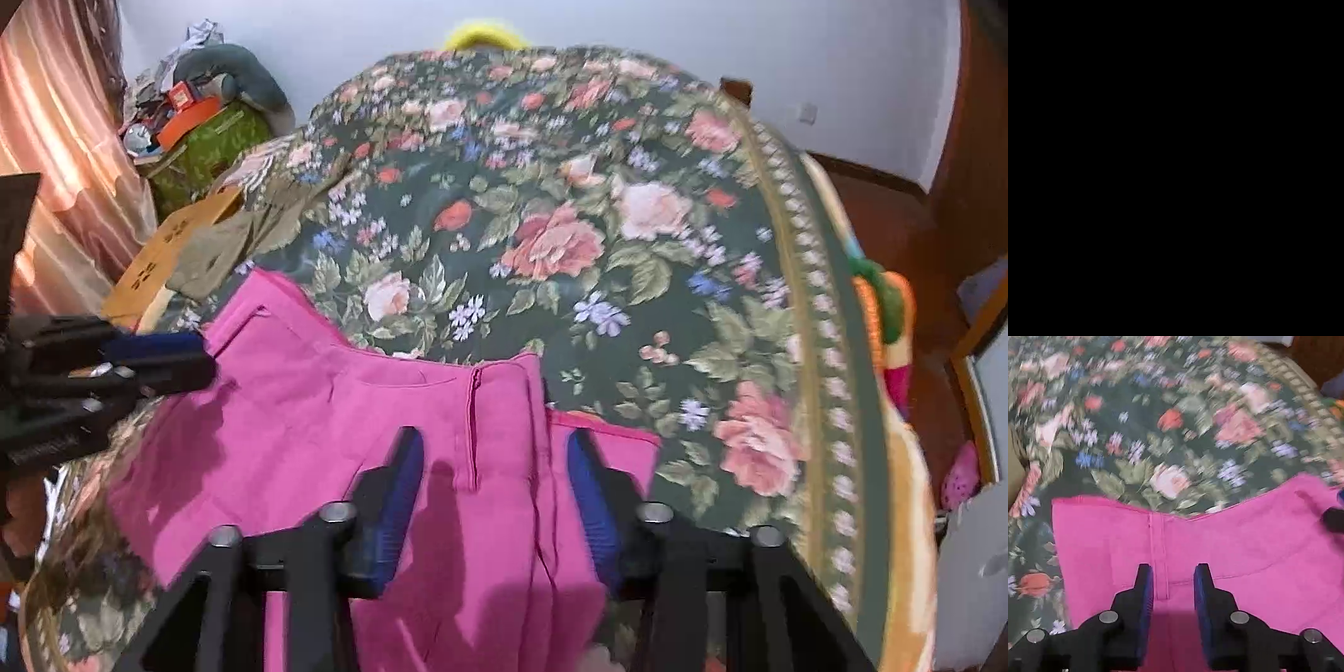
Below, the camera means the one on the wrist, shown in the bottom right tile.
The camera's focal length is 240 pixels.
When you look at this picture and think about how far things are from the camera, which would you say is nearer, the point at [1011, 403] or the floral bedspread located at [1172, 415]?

The floral bedspread located at [1172, 415]

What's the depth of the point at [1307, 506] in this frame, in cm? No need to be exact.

19 cm

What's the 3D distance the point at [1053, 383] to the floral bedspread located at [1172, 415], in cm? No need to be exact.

27 cm

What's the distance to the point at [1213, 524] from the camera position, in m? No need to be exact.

0.18 m

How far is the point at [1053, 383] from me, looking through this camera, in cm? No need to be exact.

36 cm

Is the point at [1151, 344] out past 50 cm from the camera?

Nope

